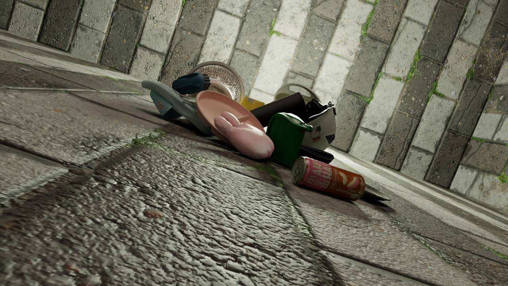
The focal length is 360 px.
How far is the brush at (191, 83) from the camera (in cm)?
103.9
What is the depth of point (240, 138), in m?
0.850
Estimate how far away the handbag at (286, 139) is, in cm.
92.7
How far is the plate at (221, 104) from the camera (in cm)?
98.7
